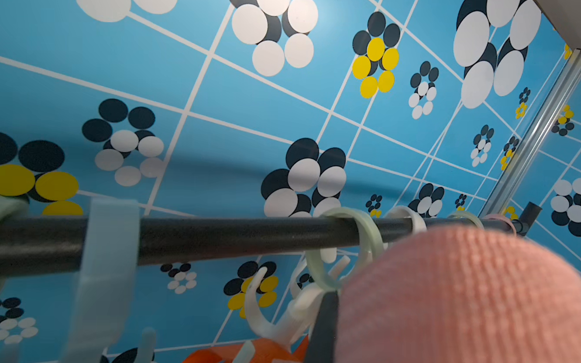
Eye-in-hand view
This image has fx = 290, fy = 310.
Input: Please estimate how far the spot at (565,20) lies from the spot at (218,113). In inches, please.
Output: 26.8
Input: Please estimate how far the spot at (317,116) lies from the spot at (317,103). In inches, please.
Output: 0.7
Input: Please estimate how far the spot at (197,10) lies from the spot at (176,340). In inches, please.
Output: 18.5
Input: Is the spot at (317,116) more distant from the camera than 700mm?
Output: No
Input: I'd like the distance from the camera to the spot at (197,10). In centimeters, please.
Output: 31.2
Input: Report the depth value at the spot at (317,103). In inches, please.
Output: 16.4
